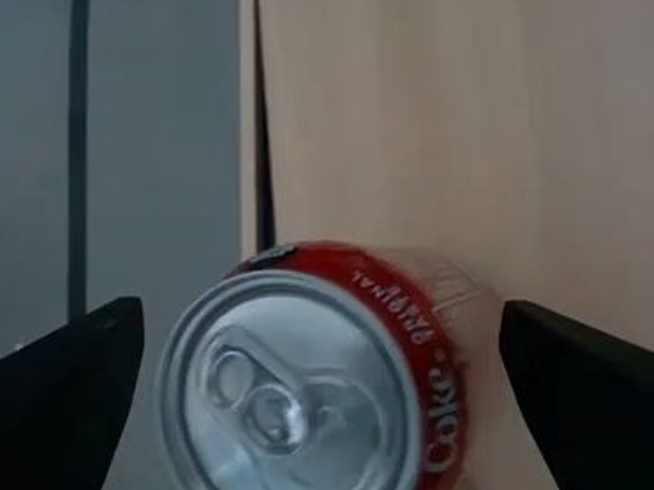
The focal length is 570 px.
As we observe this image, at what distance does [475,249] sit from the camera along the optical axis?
0.215 meters

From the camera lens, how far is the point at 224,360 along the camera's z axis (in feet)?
0.345

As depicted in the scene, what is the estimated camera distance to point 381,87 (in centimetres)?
23.0

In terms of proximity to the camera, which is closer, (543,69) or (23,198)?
(543,69)

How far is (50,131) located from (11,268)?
416mm

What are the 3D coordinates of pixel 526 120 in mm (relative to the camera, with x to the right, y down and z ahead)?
(71, -45, 210)

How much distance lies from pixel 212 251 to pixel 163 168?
0.252 metres

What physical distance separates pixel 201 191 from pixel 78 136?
45.2 cm

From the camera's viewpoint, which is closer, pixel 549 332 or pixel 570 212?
pixel 549 332

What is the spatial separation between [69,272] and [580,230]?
151.1 centimetres

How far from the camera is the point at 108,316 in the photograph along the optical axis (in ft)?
0.301

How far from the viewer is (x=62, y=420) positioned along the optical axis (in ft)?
0.234

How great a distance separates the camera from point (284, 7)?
247 millimetres

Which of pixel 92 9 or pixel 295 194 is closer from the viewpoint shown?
pixel 295 194

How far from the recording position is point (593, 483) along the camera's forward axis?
86 millimetres

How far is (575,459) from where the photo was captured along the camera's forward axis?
0.090m

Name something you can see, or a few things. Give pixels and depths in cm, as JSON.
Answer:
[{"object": "red Coke can", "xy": [316, 392], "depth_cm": 9.9}]

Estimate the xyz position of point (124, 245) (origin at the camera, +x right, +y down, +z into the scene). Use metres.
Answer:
(-0.518, 0.002, 1.416)
